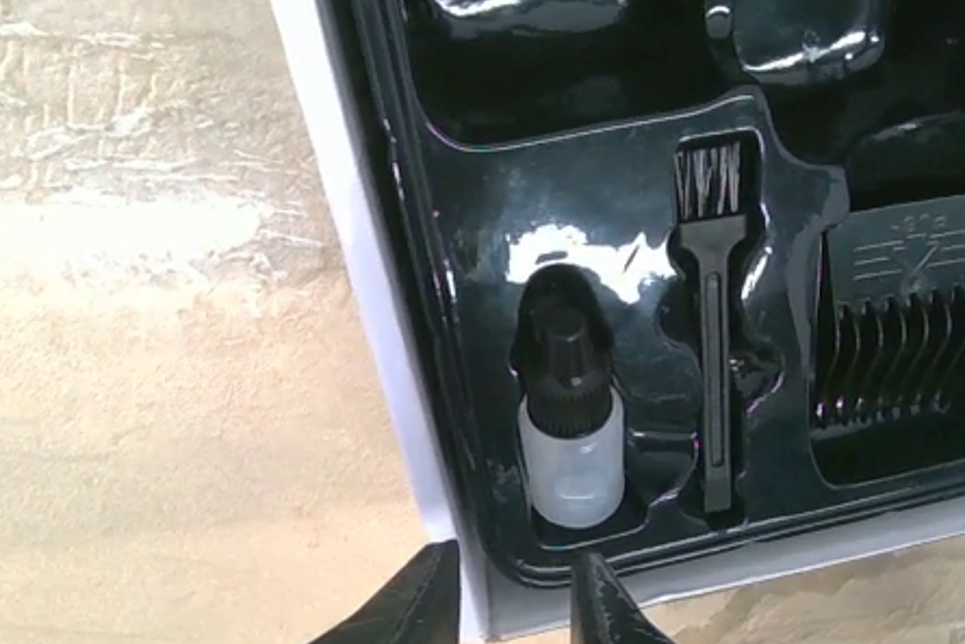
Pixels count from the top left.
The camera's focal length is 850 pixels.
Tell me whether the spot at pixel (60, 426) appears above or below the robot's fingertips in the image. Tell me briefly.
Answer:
In the image, the spot at pixel (60, 426) is above the robot's fingertips.
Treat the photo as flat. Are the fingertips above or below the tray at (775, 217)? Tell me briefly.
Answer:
The fingertips appear below the tray at (775, 217) in the photo.
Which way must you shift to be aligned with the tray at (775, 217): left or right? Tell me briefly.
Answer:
Measured against the claw, the tray at (775, 217) lies right.
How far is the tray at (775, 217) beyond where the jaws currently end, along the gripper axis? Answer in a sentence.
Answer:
The forward distance from the fingertips along the tool axis to the tray at (775, 217) is 4.6 cm.
